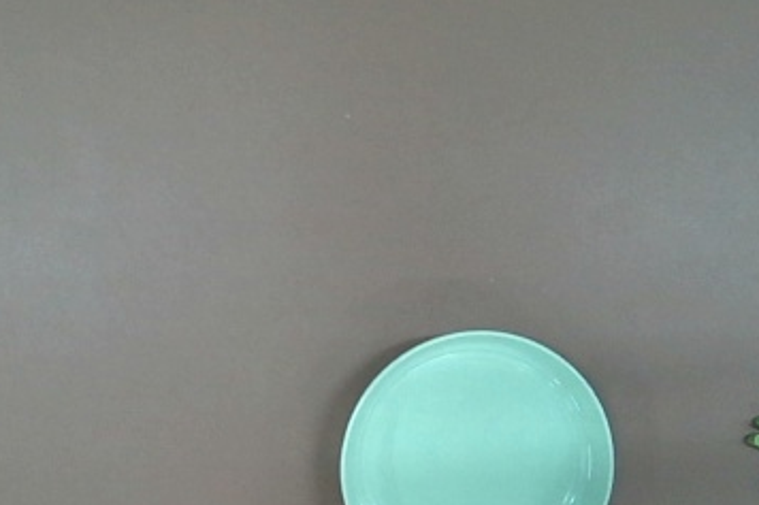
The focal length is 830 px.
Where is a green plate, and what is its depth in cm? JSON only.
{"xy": [474, 467], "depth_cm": 61.8}
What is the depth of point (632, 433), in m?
0.625
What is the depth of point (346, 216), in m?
0.607
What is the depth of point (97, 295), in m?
0.607
